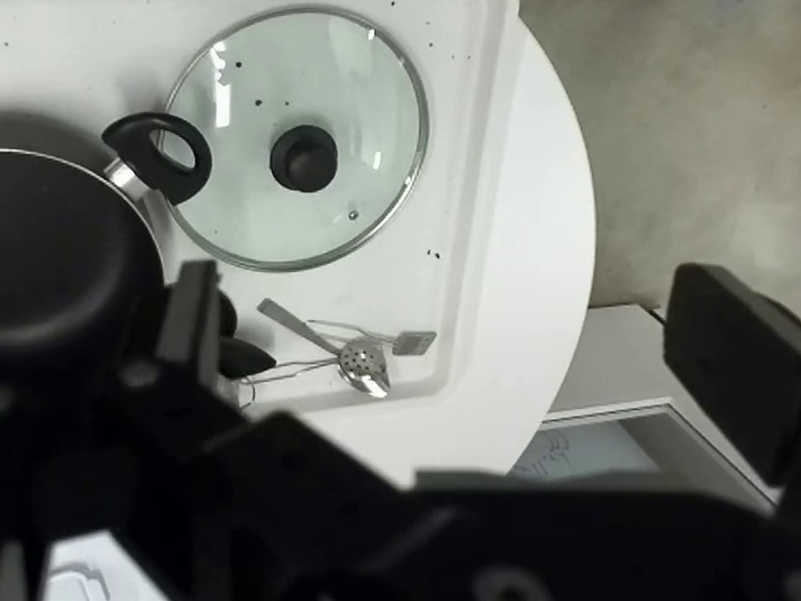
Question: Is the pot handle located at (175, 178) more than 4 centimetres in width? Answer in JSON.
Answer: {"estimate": true}

